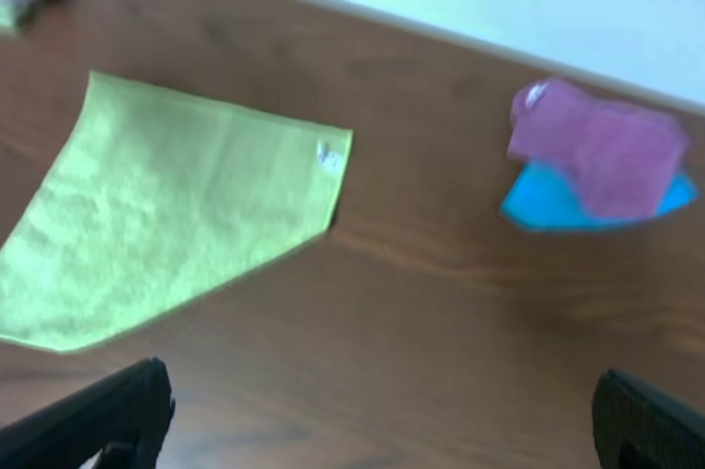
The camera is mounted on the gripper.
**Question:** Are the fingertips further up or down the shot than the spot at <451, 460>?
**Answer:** up

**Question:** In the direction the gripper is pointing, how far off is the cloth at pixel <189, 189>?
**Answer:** 379mm

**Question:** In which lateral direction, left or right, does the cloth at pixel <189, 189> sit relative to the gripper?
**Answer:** left

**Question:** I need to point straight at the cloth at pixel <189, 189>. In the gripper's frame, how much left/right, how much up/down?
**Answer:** 208mm to the left; 74mm down

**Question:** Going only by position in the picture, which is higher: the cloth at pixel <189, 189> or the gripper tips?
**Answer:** the cloth at pixel <189, 189>

